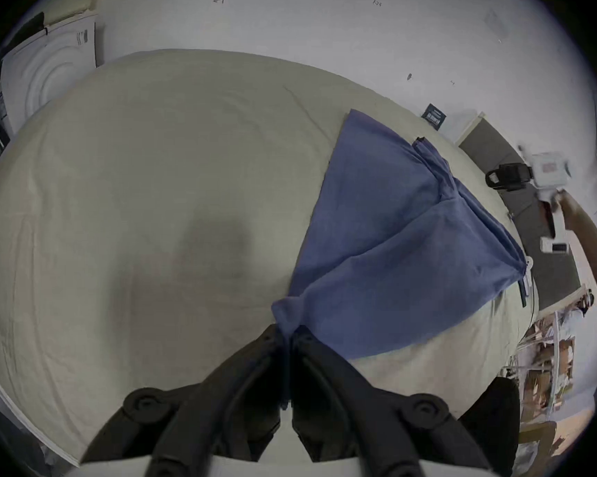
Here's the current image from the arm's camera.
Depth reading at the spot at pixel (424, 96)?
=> 0.776 meters
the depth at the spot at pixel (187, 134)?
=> 0.180 meters
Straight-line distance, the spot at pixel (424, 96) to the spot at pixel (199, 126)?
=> 1.236 meters
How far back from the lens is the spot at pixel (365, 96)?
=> 0.554 meters
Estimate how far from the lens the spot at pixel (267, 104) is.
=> 0.264 meters
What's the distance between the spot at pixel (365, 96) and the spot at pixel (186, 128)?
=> 0.644 meters
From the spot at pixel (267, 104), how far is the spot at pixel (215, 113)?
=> 0.090 meters
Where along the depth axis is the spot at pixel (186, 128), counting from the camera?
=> 0.184 meters
